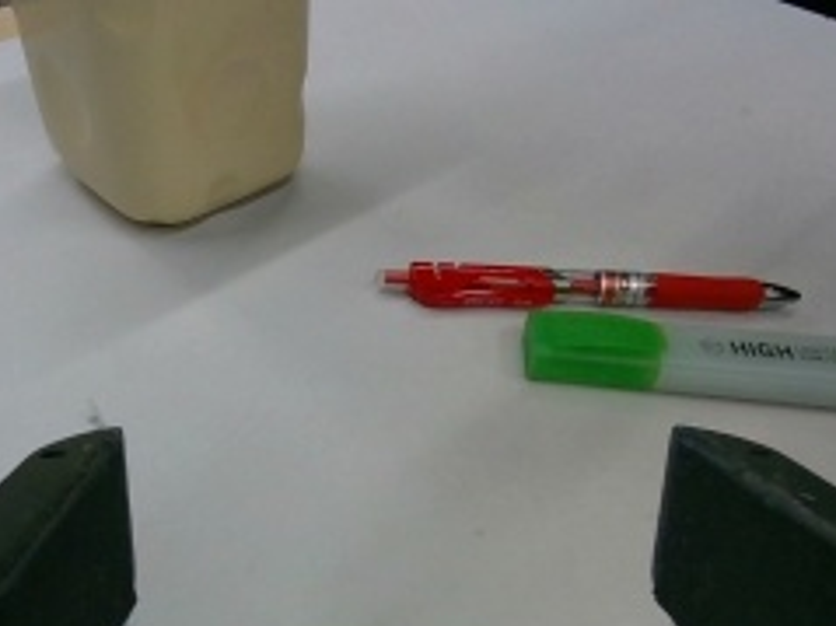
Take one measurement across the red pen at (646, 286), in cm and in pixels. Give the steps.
Actual size: about 14.3 cm
Opposite edges: (386, 283), (788, 289)
Size in the image = sqrt((788 - 386)^2 + (289 - 283)^2) = 402 px
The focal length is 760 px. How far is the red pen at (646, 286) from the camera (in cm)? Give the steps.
Distance = focal length * actual size / size in the image = 760 * 14.3 / 402 = 27.0 cm
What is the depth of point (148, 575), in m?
0.191
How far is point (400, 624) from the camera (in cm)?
18.5
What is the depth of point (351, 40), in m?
0.411
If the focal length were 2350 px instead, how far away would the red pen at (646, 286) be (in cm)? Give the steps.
Distance = focal length * actual size / size in the image = 2350 * 14.3 / 402 = 83.6 cm
